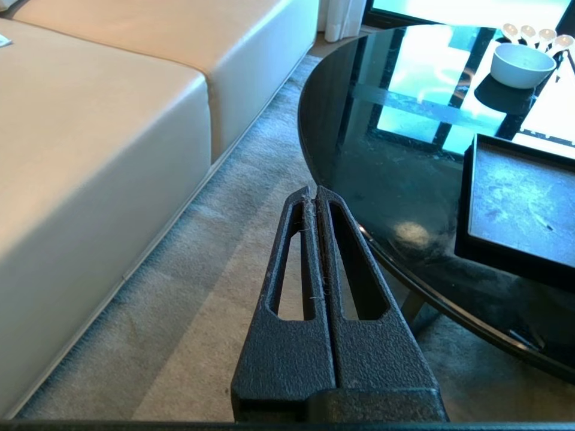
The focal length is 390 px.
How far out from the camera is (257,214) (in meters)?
1.120

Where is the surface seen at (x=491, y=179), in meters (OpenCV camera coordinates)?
(0.300, -0.052, 0.579)

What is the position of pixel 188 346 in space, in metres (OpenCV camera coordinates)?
(-0.214, 0.283, 0.827)

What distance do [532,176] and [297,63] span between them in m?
1.012

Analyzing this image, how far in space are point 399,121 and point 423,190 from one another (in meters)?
0.175

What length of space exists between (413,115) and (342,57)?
0.242 meters

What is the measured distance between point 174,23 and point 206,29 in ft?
0.260

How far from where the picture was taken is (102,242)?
0.651m

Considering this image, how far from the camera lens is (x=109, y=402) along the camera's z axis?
29.04 inches

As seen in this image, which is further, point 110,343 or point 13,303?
point 110,343

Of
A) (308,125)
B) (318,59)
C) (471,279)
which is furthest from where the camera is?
(318,59)

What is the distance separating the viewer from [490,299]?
0.444 metres

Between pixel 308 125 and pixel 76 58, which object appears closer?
pixel 308 125

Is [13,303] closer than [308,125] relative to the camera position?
Yes

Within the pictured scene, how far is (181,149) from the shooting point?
818mm

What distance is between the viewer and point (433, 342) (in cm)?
89.4

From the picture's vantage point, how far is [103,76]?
748 mm

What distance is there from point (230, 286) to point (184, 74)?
0.491 meters

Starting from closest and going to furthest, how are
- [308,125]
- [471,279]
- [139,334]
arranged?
[471,279], [308,125], [139,334]

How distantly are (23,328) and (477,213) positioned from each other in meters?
0.646

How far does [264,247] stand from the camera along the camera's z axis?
102.9cm

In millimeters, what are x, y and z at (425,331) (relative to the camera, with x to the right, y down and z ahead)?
(319, 271, 903)

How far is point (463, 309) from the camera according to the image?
1.415 feet
